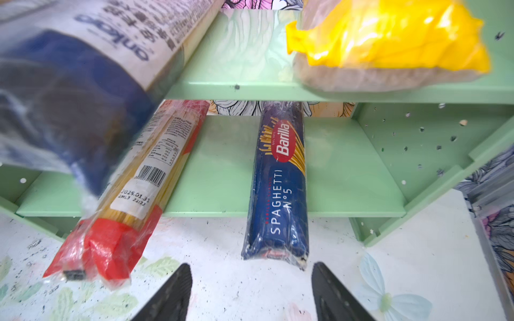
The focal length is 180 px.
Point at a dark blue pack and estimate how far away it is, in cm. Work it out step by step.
Position in the image: (280, 181)
Edges: (252, 179), (305, 186)
Apparent size = √((305 − 252)² + (186 − 179)²) = 53 px
Actual size ≈ 6.0 cm
Depth = focal length × actual size ÷ apparent size = 180 × 6.0 ÷ 53 = 20.4 cm
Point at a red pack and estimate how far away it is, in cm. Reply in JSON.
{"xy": [133, 199], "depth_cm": 18.5}
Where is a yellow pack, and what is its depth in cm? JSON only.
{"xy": [390, 36], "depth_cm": 7.3}
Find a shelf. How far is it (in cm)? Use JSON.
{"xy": [222, 166], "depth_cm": 26.7}
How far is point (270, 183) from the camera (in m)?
0.20
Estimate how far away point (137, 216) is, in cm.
18.2
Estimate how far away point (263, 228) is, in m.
0.17
